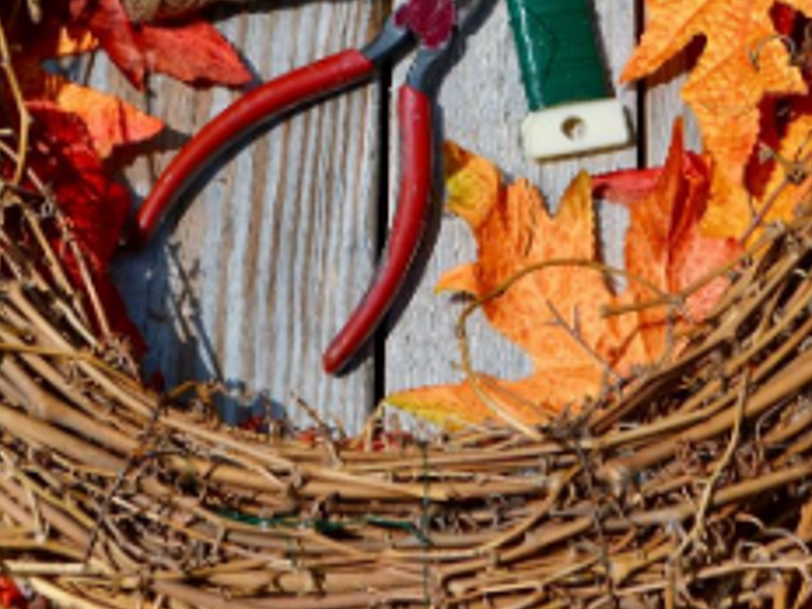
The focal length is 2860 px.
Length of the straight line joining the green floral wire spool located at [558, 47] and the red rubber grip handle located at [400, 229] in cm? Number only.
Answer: 9.0
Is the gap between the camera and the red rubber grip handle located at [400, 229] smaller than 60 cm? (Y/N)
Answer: N.
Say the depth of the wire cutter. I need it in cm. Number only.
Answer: 105.5
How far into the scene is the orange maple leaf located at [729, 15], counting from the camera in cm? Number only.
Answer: 104.8
